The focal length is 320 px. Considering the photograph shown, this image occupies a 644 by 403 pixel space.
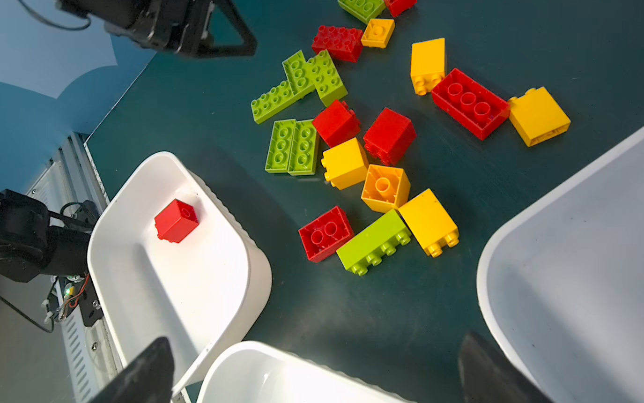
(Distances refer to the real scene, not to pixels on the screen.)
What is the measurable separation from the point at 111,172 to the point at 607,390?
662 millimetres

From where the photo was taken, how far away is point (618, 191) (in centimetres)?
24.2

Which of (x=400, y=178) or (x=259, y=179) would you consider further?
(x=259, y=179)

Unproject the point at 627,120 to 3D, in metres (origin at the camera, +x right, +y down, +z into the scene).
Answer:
(0.243, -0.061, 0.255)

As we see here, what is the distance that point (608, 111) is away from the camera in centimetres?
26.3

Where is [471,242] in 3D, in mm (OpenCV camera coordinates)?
(127, 31, 278)

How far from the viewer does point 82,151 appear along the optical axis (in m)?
0.601

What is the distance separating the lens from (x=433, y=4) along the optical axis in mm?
362

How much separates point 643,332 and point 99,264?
50.9 cm

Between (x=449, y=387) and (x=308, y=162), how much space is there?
231 mm

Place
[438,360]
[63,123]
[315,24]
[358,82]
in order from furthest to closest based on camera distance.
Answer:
[63,123]
[315,24]
[358,82]
[438,360]

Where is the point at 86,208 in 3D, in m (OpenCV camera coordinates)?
(-0.385, 0.009, 0.504)

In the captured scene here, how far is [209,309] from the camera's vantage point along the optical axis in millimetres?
367

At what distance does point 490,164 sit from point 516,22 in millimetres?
148

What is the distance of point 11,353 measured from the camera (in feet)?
1.635

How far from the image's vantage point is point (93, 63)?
1.929 ft

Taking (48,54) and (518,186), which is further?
(48,54)

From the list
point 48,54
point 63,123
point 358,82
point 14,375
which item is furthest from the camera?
point 63,123

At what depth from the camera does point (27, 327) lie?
0.502 meters

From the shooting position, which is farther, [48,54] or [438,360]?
[48,54]

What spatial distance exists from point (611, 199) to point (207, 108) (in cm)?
48.1

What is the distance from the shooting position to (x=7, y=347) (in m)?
0.507

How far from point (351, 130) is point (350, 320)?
0.179m
